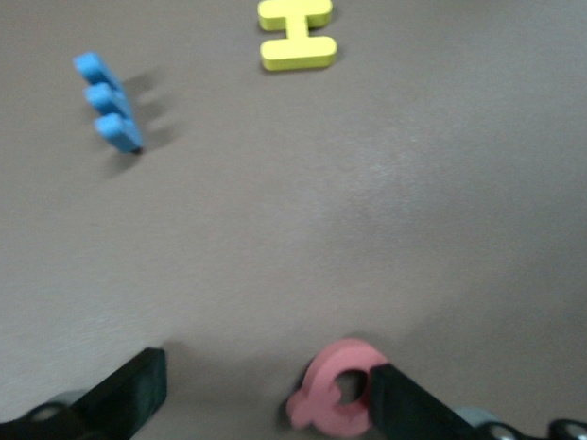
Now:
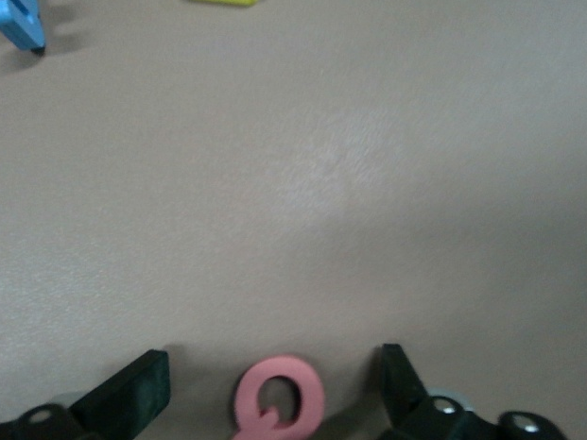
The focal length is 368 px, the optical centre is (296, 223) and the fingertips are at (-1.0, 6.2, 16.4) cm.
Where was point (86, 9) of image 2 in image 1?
[173, 102]
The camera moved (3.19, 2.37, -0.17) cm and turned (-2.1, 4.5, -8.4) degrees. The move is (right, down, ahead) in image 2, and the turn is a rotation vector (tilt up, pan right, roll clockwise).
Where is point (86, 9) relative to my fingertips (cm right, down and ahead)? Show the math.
In image 1: (173, 102)
Lens distortion: small
Corrected for the turn = (173, 102) rotated by (2.1, -4.5, 8.4) degrees = (159, 64)
Parallax in x = 159 - 86 = 73 px
Pixels from centre = 159 - 296 = -137 px
Depth = (focal length * move right - pixels from centre * move ahead) / parallax = (368 * 3.19 - (-137) * (-0.17)) / 73 = (1173.92 - 23.29) / 73 = 1150.63 / 73 = 15.8 cm
Right of the camera ≈ -9.2 cm
Down from the camera ≈ -9.3 cm
From the fingertips = (right, down, depth) - fingertips = (-9.2, -9.3, 15.8) - (-1.0, 6.2, 16.4) = (-8.2, -15.5, -0.6) cm
Is that point where the fingertips would close? no
